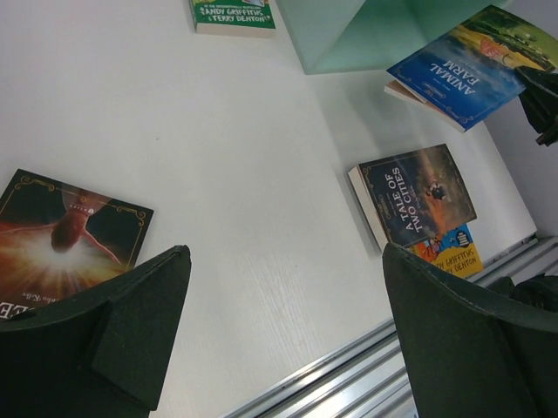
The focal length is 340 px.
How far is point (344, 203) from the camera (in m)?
0.543
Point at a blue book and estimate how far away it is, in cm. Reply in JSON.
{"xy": [462, 76], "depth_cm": 45.3}
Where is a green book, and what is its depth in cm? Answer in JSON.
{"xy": [237, 17], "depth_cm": 53.9}
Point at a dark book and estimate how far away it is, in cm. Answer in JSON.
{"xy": [411, 193], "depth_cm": 54.9}
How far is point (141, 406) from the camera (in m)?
0.101
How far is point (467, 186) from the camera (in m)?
0.670
